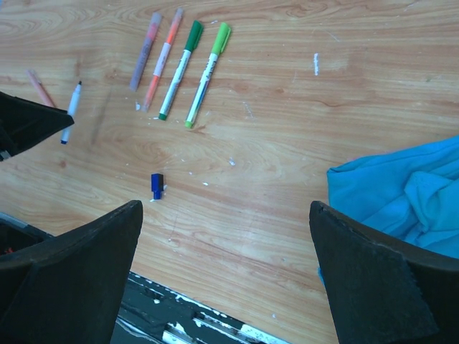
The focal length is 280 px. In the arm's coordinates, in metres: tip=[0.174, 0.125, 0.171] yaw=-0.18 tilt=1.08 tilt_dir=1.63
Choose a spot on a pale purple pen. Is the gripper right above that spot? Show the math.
Pale purple pen: pixel (156, 17)
Going straight down, the gripper lands at: (285, 211)
Error right in the image ≈ -0.179 m
Error up in the image ≈ 0.284 m
Image right, in the arm's axes = (cos(yaw), sin(yaw)) = (cos(-0.18), sin(-0.18)) = (0.984, -0.179)
Image up, in the arm's axes = (-sin(yaw), cos(yaw)) = (0.179, 0.984)
Move = error right × image right + error up × image up = -0.179 × (0.984, -0.179) + 0.284 × (0.179, 0.984) = (-0.125, 0.311) m
Goal = tip + move = (0.174, 0.125) + (-0.125, 0.311) = (0.049, 0.436) m
Distance to move = √((-0.125)² + 0.311²) = 0.335 m
Lined up (within 0.02 m)? 0.335 ≥ 0.02, so no
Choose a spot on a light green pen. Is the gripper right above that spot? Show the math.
Light green pen: pixel (224, 34)
Going straight down, the gripper lands at: (285, 211)
Error right in the image ≈ -0.068 m
Error up in the image ≈ 0.223 m
Image right, in the arm's axes = (cos(yaw), sin(yaw)) = (cos(-0.18), sin(-0.18)) = (0.984, -0.179)
Image up, in the arm's axes = (-sin(yaw), cos(yaw)) = (0.179, 0.984)
Move = error right × image right + error up × image up = -0.068 × (0.984, -0.179) + 0.223 × (0.179, 0.984) = (-0.027, 0.232) m
Goal = tip + move = (0.174, 0.125) + (-0.027, 0.232) = (0.147, 0.357) m
Distance to move = √((-0.027)² + 0.232²) = 0.234 m
Lined up (within 0.02 m)? 0.234 ≥ 0.02, so no
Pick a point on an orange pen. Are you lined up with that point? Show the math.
Orange pen: pixel (174, 26)
Going straight down, the gripper lands at: (285, 211)
Error right in the image ≈ -0.147 m
Error up in the image ≈ 0.259 m
Image right, in the arm's axes = (cos(yaw), sin(yaw)) = (cos(-0.18), sin(-0.18)) = (0.984, -0.179)
Image up, in the arm's axes = (-sin(yaw), cos(yaw)) = (0.179, 0.984)
Move = error right × image right + error up × image up = -0.147 × (0.984, -0.179) + 0.259 × (0.179, 0.984) = (-0.098, 0.281) m
Goal = tip + move = (0.174, 0.125) + (-0.098, 0.281) = (0.076, 0.406) m
Distance to move = √((-0.098)² + 0.281²) = 0.298 m
Lined up (within 0.02 m)? 0.298 ≥ 0.02, so no
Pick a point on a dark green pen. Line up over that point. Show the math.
Dark green pen: pixel (196, 29)
Going straight down, the gripper lands at: (285, 211)
Error right in the image ≈ -0.108 m
Error up in the image ≈ 0.243 m
Image right, in the arm's axes = (cos(yaw), sin(yaw)) = (cos(-0.18), sin(-0.18)) = (0.984, -0.179)
Image up, in the arm's axes = (-sin(yaw), cos(yaw)) = (0.179, 0.984)
Move = error right × image right + error up × image up = -0.108 × (0.984, -0.179) + 0.243 × (0.179, 0.984) = (-0.063, 0.258) m
Goal = tip + move = (0.174, 0.125) + (-0.063, 0.258) = (0.111, 0.383) m
Distance to move = √((-0.063)² + 0.258²) = 0.266 m
Lined up before the move (within 0.02 m)? 0.266 ≥ 0.02, so no
